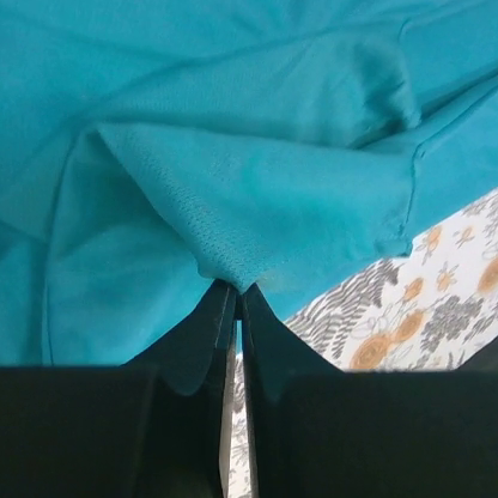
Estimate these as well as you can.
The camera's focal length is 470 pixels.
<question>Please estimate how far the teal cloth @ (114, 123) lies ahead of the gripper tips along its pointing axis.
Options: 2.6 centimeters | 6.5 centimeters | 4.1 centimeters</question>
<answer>4.1 centimeters</answer>
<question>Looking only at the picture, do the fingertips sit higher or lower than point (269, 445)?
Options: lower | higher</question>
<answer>higher</answer>
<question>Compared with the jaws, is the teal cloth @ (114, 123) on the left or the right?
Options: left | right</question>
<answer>left</answer>
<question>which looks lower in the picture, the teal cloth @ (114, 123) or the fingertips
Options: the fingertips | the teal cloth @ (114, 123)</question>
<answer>the fingertips</answer>
